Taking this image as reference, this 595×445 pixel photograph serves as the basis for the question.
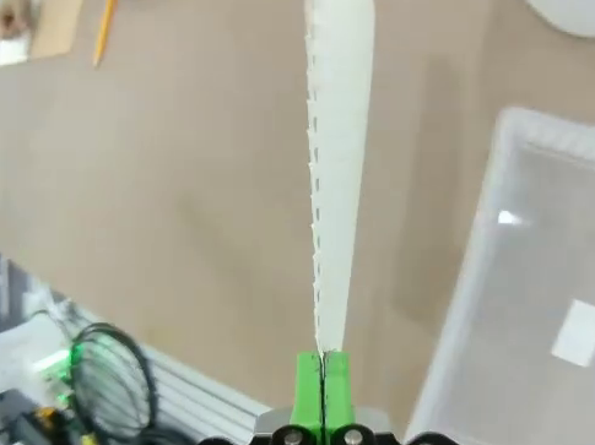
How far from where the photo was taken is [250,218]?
42.6cm

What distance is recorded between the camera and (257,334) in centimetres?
43.4

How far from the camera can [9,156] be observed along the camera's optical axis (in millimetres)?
635

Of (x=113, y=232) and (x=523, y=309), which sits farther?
(x=113, y=232)

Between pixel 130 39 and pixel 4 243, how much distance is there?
1.424 feet

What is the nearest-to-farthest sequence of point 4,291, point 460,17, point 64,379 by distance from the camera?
1. point 460,17
2. point 64,379
3. point 4,291

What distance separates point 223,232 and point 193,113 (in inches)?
5.07

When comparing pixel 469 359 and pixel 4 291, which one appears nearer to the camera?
pixel 469 359

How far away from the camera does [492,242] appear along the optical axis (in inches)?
12.92

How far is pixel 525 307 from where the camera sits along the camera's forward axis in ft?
1.05

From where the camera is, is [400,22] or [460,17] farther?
[400,22]

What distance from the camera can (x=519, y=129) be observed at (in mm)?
274

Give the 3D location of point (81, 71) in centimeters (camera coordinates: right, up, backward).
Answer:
(-29.2, 20.7, -53.2)

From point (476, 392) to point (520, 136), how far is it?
0.22 metres

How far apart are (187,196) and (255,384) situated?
0.21 m

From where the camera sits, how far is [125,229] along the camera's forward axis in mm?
506

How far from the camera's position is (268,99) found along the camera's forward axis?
0.41m

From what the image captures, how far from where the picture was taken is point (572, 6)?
0.28 metres

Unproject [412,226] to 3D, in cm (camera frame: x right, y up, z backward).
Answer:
(9.4, -0.2, -35.8)

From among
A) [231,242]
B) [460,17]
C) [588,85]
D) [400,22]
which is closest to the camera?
[588,85]

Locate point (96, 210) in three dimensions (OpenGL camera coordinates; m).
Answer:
(-0.256, 0.019, -0.530)

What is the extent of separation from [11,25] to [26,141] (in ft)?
0.68

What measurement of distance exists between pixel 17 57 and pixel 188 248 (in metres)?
0.49
